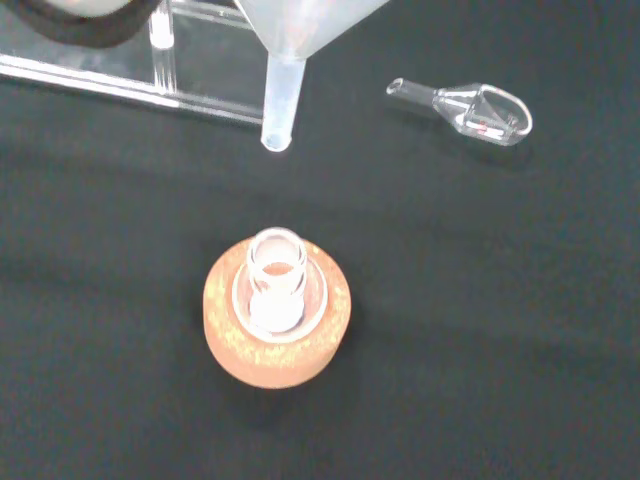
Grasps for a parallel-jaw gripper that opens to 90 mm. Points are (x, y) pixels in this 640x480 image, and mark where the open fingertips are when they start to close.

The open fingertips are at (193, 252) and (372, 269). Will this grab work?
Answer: Yes

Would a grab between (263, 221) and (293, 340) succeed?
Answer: Yes

